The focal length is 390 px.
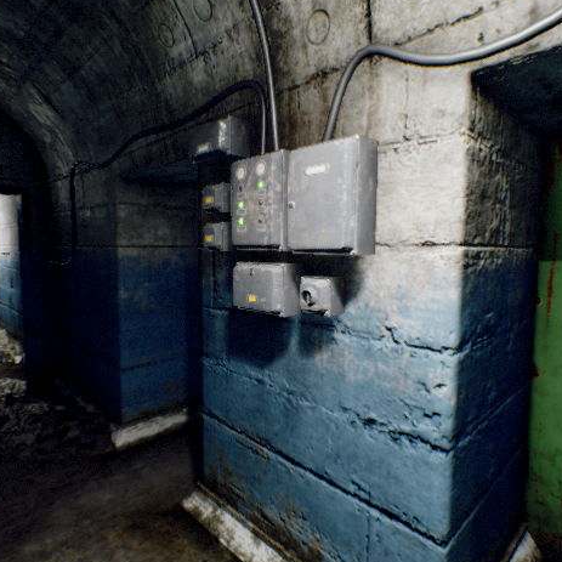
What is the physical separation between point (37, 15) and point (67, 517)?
120 inches

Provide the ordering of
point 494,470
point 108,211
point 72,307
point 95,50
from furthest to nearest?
1. point 72,307
2. point 108,211
3. point 95,50
4. point 494,470

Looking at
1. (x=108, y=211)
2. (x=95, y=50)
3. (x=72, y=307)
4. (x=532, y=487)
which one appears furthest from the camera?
(x=72, y=307)

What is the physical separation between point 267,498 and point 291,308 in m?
1.01

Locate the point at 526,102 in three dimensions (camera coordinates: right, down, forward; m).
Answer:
(0.88, -0.65, 1.47)

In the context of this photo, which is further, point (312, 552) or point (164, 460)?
point (164, 460)

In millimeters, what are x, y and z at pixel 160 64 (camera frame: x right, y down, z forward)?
(-686, -1227, 2155)

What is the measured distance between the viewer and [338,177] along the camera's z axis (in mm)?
1329

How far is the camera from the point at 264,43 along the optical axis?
1589 mm

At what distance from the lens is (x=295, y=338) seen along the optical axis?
5.69 ft

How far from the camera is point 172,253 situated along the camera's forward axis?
331 centimetres

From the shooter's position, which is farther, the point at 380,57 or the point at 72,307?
the point at 72,307

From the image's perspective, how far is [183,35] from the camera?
1.95m

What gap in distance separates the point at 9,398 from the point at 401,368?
343cm

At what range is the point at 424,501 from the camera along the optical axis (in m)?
1.37

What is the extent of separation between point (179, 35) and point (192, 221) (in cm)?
166

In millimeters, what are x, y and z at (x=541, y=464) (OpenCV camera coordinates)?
(1304, 920, 2050)

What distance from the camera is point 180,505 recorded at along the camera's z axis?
2.34m

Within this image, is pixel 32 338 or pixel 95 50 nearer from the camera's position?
pixel 95 50

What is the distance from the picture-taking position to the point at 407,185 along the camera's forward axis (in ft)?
4.41

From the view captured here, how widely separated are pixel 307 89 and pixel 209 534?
2.31m

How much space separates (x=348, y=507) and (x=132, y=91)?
2600mm

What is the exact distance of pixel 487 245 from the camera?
1447mm
